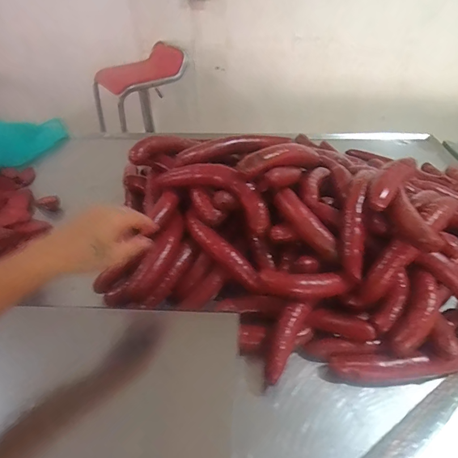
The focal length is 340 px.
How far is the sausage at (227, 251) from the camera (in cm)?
59.5
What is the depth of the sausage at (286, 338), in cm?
50.7
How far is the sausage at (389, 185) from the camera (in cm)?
55.5
